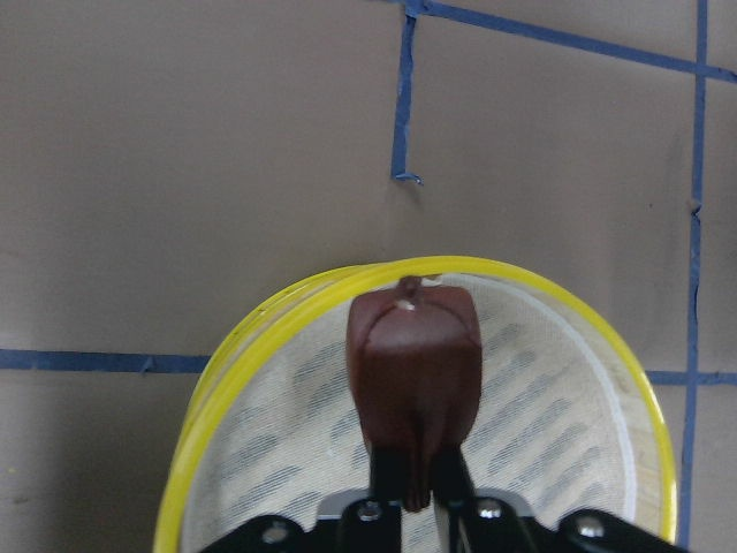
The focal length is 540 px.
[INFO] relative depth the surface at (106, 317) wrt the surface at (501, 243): -7 centimeters
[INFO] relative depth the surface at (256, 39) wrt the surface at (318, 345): 5 centimeters
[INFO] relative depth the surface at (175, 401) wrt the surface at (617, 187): -8 centimeters
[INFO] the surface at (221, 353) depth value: 30 centimeters
